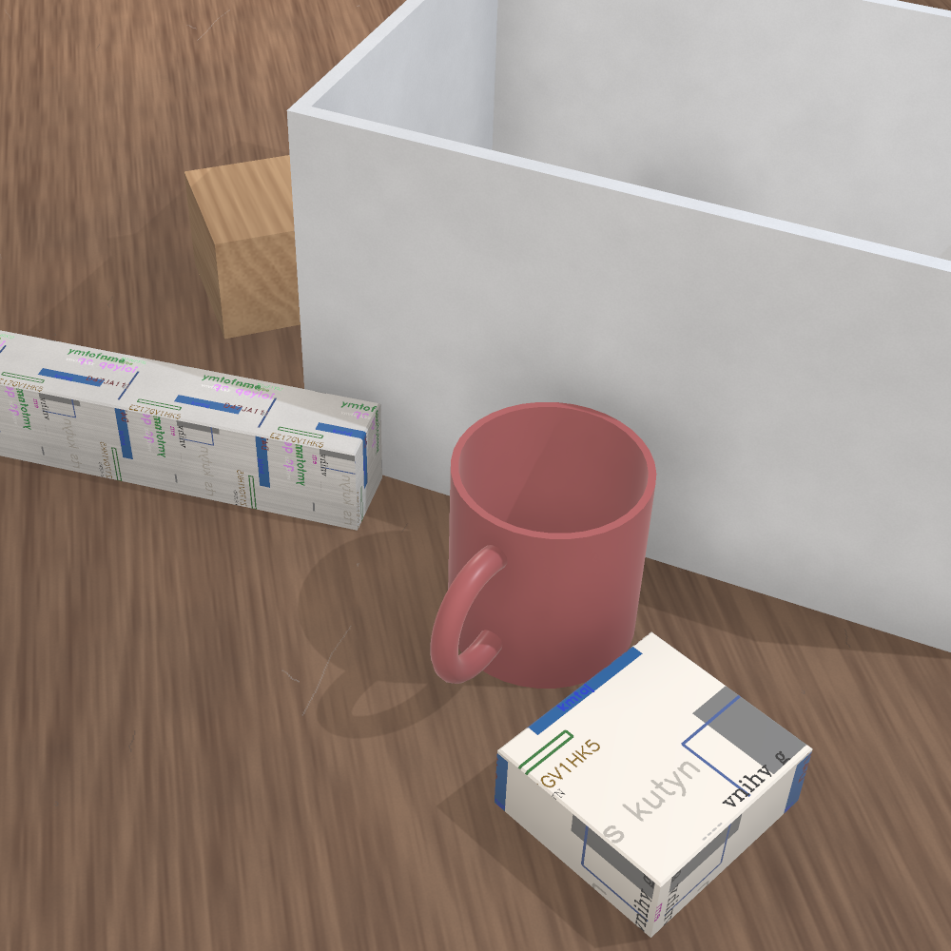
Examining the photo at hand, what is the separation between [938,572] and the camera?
1.901ft

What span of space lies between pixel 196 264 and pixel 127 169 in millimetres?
110

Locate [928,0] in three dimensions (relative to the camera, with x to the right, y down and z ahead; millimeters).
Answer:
(315, -330, 1051)

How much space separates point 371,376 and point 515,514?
0.279 ft

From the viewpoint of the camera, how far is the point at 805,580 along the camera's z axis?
610mm

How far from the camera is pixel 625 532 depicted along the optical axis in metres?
0.540

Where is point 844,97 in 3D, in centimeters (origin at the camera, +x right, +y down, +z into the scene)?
(16.6, -17.1, 68.3)

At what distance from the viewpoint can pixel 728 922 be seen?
1.671 feet

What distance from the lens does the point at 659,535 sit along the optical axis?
2.056ft

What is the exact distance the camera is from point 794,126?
2.302 ft

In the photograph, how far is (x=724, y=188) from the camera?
2.416 feet

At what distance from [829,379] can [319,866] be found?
24.9cm

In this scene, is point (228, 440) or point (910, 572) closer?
point (910, 572)

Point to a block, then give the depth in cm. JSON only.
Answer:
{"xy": [245, 243], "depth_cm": 71.1}

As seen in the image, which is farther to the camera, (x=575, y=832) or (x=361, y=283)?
(x=361, y=283)

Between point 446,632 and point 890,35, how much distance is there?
13.26 inches

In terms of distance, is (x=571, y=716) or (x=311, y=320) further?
(x=311, y=320)

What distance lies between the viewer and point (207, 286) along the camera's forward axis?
760 mm
